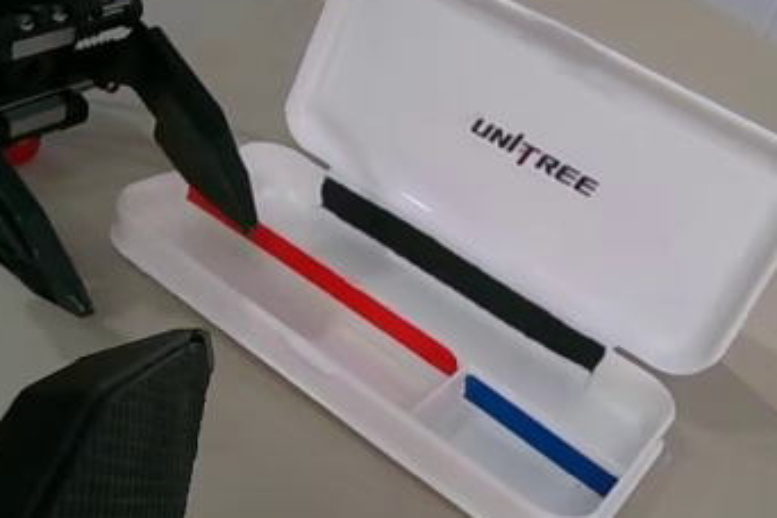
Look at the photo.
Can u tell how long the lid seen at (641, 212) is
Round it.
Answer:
approximately 18 centimeters
